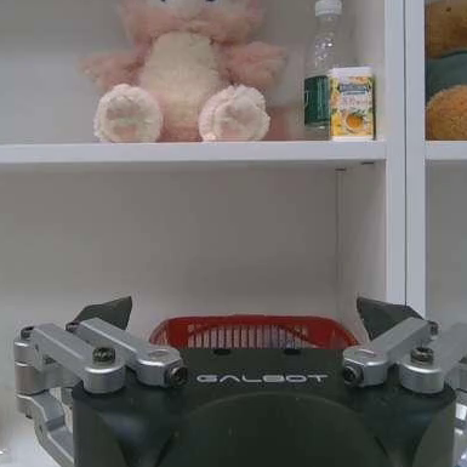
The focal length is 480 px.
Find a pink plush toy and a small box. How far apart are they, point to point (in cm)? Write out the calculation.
Pink plush toy: pixel (192, 79), depth ≈ 55.6 cm
Small box: pixel (351, 84), depth ≈ 48.7 cm
Difference in the image plane ≈ 16.9 cm
Depth difference = 55.6 − 48.7 = 6.9 cm
Total distance = √(difference in the image plane² + depth difference²) = √(16.9² + 6.9²) = 18.3 cm
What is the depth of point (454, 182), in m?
0.689
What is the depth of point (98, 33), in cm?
70.2
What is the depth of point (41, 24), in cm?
70.6
